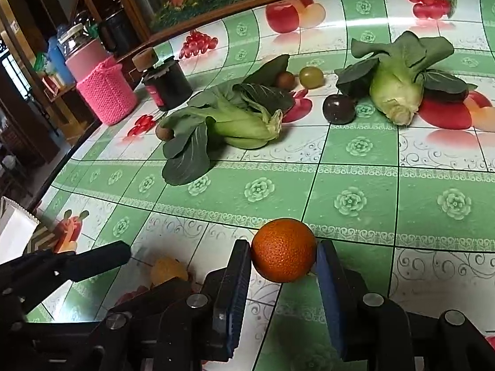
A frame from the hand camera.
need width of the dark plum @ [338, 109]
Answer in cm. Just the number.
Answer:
2.8
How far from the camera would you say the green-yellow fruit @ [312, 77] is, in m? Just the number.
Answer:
0.266
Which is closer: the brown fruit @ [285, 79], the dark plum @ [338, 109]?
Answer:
dark plum
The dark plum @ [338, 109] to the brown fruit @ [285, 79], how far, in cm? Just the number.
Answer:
8.7
